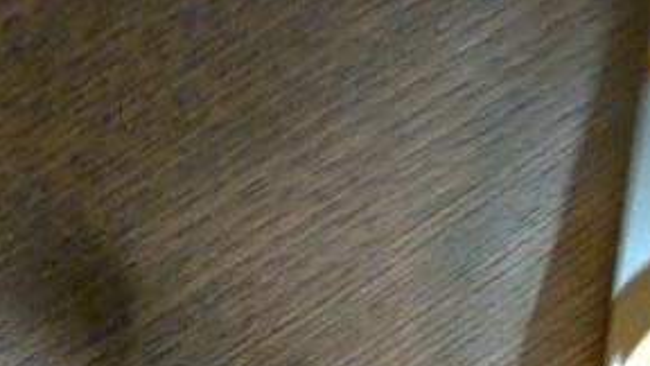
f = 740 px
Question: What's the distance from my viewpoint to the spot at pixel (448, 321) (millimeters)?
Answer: 102 millimeters

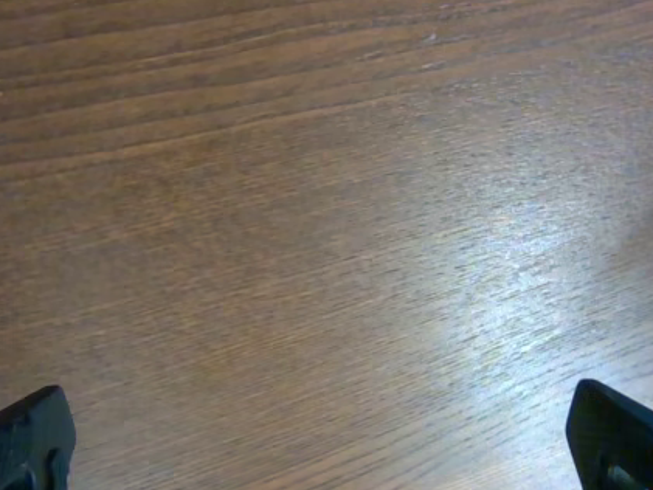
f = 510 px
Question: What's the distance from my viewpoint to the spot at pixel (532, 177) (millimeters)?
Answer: 191 millimeters

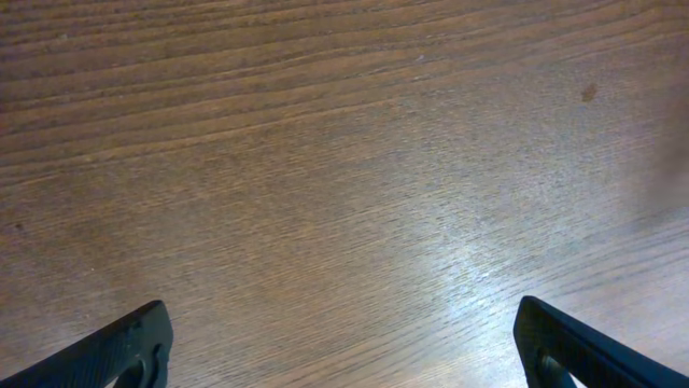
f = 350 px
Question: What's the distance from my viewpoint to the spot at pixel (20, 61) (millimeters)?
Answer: 125 millimeters

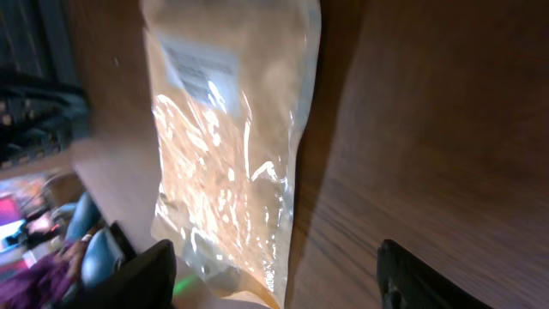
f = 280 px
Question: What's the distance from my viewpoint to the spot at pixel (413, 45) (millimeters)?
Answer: 95 millimeters

